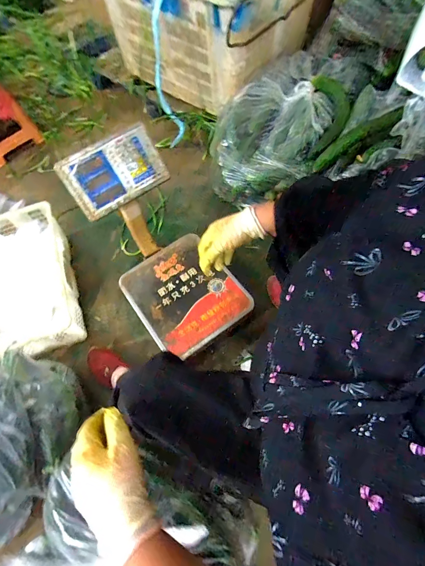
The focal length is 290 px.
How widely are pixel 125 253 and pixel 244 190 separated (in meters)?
0.49

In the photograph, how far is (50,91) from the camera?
1.49 metres

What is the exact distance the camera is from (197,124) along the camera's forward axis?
1.14m

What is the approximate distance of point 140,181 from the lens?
766 mm

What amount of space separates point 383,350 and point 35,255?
1.10 metres

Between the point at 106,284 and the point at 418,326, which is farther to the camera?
the point at 106,284

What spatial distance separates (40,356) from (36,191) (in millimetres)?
897

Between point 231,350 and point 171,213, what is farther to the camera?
point 171,213

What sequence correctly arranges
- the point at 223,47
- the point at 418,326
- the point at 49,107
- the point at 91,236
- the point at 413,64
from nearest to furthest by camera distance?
the point at 418,326
the point at 413,64
the point at 223,47
the point at 91,236
the point at 49,107

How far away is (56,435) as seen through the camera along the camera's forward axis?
0.63 meters

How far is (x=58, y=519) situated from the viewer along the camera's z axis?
417 mm

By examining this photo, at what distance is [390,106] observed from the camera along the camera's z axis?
2.497ft

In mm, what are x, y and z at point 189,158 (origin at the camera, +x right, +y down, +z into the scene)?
(-104, -537, 1304)

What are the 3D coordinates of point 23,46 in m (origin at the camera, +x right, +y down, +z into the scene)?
(-1.179, -1.455, 1.871)

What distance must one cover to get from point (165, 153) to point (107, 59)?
1.825 feet

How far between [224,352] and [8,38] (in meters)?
2.42

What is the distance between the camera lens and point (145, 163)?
76.1cm

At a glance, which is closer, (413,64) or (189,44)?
(413,64)

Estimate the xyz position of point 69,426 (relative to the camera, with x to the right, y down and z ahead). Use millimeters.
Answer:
(-340, 341, 651)

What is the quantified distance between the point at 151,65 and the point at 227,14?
17.92 inches

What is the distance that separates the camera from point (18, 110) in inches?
50.02

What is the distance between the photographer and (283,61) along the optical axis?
92.6 cm

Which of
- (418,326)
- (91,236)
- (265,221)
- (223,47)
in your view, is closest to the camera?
(418,326)
